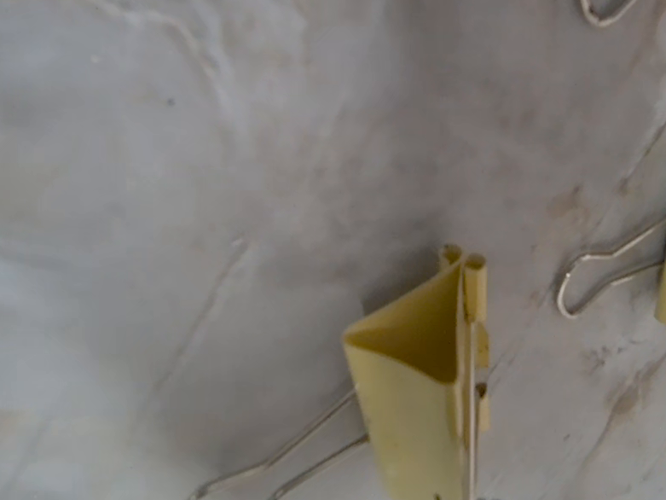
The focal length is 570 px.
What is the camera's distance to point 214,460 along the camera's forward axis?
0.370 ft

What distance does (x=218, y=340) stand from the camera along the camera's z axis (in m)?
0.097

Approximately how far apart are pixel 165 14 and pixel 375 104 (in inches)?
1.13

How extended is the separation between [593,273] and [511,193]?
0.136ft

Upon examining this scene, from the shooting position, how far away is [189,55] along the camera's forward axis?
7.1 cm

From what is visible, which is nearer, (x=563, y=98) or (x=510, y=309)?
(x=563, y=98)

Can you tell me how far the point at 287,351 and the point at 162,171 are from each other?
0.038 meters

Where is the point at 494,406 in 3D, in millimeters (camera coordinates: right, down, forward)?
(41, 37, 142)

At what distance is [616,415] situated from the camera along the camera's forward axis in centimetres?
17.8

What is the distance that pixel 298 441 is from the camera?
0.119 metres

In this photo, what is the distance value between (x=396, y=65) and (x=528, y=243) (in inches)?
1.99

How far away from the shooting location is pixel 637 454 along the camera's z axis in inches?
8.12

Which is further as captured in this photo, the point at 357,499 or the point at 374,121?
the point at 357,499

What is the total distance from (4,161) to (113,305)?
23mm

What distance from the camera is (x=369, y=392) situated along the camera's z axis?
10.6 centimetres

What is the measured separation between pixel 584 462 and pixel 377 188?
147 mm

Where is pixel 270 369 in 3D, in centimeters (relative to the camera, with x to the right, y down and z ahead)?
(-0.9, 1.9, 10.5)

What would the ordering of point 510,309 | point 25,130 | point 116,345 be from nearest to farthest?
point 25,130, point 116,345, point 510,309

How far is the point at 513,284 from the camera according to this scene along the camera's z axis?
0.389ft

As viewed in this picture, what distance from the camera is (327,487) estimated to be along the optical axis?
13.2 centimetres

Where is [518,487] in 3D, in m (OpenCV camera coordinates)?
(0.058, 0.069, 0.175)

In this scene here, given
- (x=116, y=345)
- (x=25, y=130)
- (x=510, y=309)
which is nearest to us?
(x=25, y=130)
